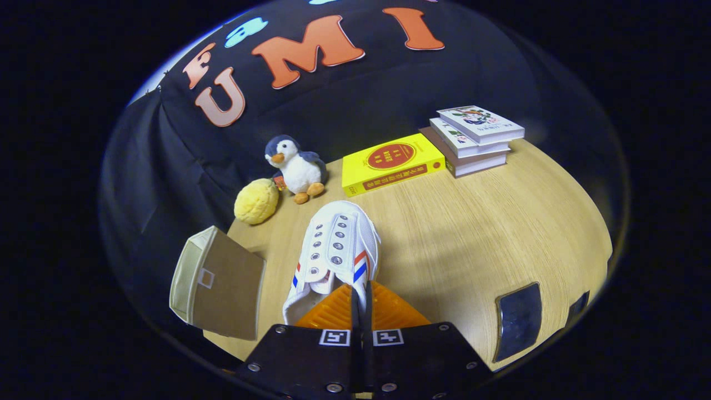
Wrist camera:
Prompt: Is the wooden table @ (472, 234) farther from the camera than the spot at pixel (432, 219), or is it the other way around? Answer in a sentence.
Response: My answer is the spot at pixel (432, 219).

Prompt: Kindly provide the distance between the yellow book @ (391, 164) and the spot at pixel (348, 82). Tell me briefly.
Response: Around 38.0 centimetres, point to point.

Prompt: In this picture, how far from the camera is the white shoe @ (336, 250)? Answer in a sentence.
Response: It's 15.2 centimetres away.

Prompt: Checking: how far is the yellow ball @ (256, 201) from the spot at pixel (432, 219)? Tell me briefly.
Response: Approximately 47.2 centimetres.

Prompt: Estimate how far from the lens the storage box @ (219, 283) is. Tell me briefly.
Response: Approximately 23.7 centimetres.

